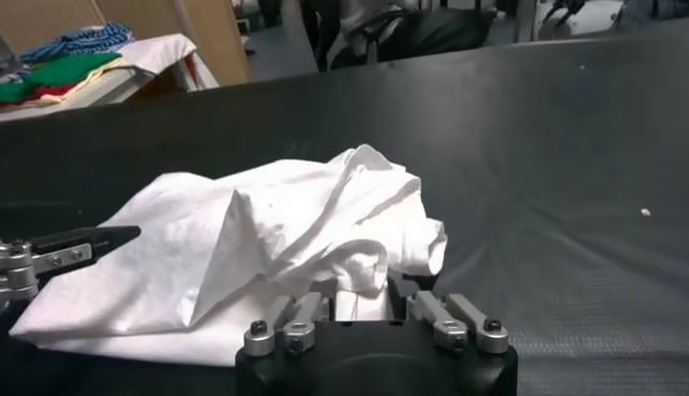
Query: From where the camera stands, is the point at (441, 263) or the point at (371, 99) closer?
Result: the point at (441, 263)
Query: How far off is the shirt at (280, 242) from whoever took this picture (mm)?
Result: 251 mm
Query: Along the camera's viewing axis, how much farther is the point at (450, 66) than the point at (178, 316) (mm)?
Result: 274 mm
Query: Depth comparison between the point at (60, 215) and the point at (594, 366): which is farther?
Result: the point at (60, 215)
